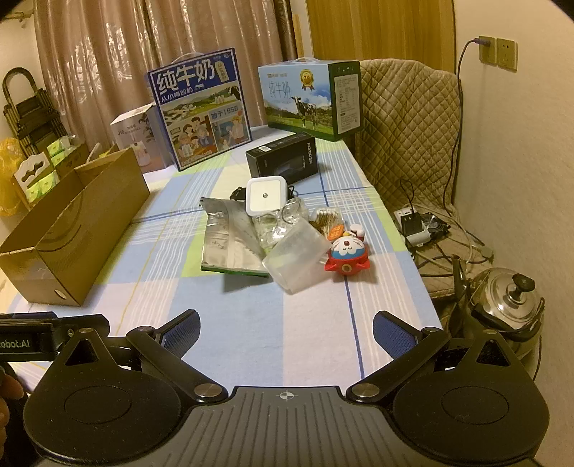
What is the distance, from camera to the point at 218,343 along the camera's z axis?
27.4 centimetres

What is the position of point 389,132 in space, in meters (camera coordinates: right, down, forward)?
(0.321, -0.369, 0.751)

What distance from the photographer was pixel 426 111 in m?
0.71

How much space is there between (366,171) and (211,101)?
1.724 ft

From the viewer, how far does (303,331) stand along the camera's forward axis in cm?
27.4

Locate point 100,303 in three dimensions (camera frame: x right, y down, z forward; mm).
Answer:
(-291, 86, 335)

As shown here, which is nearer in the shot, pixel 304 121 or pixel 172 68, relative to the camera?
pixel 172 68

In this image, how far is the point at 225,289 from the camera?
33.3cm

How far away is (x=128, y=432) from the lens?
37mm

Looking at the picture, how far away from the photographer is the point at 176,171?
646 millimetres

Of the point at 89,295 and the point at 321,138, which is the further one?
the point at 321,138

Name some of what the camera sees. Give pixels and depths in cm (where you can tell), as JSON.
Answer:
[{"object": "crumpled silver foil bag", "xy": [230, 244], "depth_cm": 33.4}, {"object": "white square plug-in gadget", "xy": [264, 196], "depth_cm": 41.5}, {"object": "clear plastic container", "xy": [298, 255]}, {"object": "black box", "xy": [283, 158], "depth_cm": 46.5}]

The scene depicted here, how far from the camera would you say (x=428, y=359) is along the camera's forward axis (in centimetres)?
6.6

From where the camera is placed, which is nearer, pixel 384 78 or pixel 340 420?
pixel 340 420

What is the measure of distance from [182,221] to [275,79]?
0.48m

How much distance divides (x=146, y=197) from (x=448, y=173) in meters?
0.97

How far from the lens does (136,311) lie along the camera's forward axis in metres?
0.32

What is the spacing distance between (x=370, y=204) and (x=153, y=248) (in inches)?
14.73
